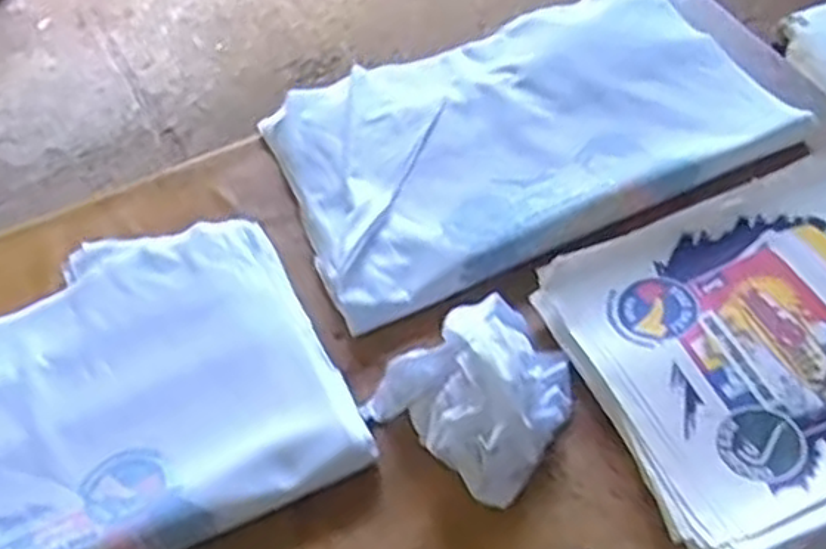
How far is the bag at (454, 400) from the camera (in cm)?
79.8
